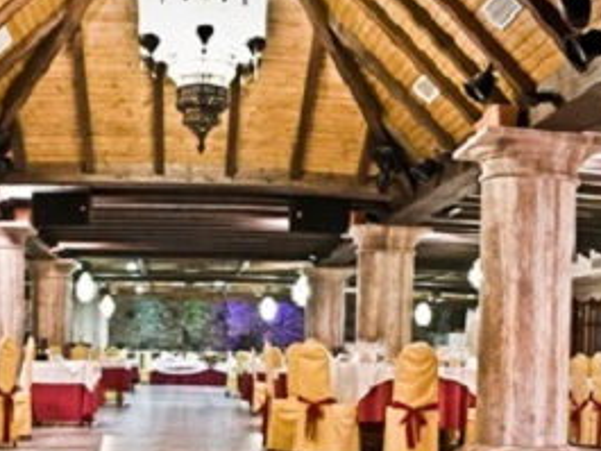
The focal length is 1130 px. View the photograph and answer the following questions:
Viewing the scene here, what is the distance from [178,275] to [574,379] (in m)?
15.9

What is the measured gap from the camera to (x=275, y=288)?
29224 mm

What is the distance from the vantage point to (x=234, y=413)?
15093 mm

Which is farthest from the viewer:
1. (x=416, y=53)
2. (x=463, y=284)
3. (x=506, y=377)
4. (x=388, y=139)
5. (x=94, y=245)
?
(x=463, y=284)

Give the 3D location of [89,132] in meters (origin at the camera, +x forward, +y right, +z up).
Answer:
(12.67, -2.40, 1.06)

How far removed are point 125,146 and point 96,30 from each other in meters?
1.72

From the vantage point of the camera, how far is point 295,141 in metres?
13.1

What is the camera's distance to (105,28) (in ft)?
38.7

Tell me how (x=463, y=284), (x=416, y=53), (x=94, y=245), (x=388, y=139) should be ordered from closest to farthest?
(x=416, y=53) → (x=388, y=139) → (x=94, y=245) → (x=463, y=284)

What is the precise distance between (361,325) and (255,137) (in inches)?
112

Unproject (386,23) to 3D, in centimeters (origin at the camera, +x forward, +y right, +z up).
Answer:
(960, 72, 171)

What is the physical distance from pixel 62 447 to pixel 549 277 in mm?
4475

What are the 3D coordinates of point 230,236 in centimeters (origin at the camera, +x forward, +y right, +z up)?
(1804, -113, -18)

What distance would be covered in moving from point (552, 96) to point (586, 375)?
5173mm

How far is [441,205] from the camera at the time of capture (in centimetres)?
1226

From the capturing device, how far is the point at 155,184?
1307 centimetres

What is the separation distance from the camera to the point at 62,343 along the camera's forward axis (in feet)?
67.0

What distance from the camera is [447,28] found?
922 cm

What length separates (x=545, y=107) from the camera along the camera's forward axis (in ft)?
25.7

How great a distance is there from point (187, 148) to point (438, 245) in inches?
253

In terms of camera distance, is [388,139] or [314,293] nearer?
[388,139]

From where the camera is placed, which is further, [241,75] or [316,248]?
[316,248]
